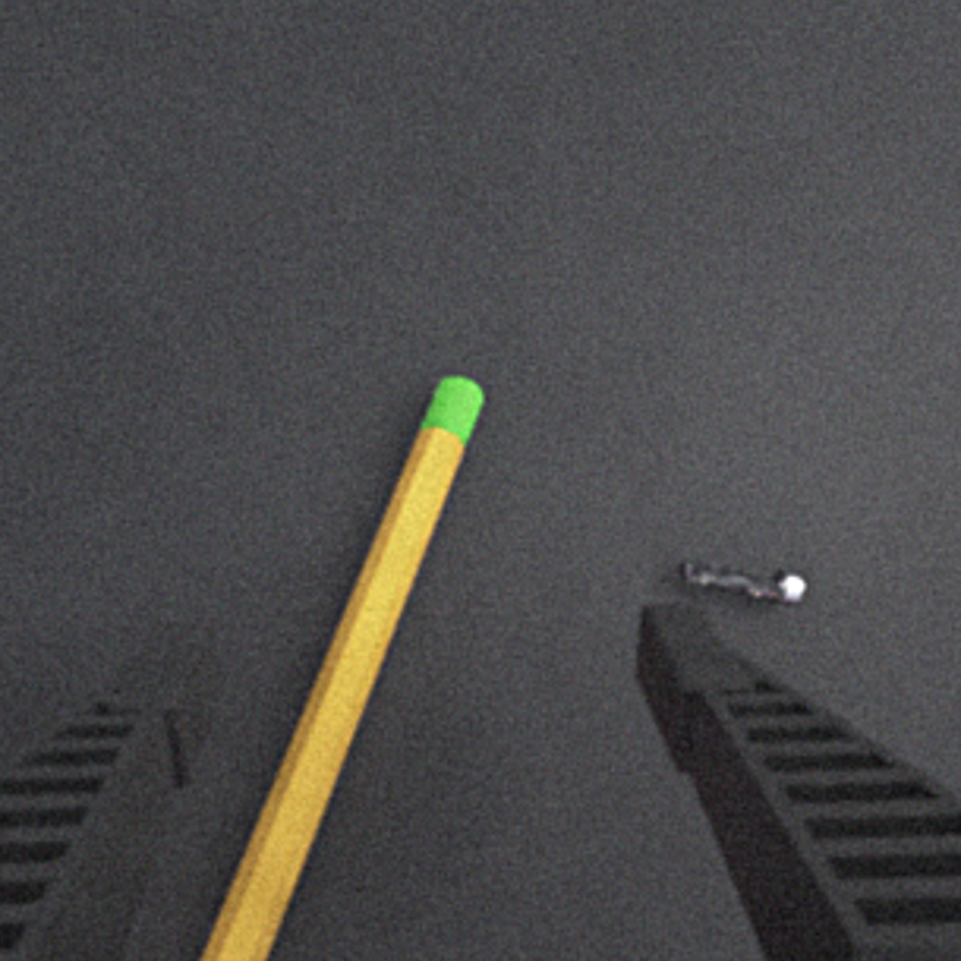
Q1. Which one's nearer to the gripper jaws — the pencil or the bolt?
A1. pencil

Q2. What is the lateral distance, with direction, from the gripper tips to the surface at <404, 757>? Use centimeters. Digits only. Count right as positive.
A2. -0.4

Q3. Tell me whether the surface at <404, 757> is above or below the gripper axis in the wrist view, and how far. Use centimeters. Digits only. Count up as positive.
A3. -3.4

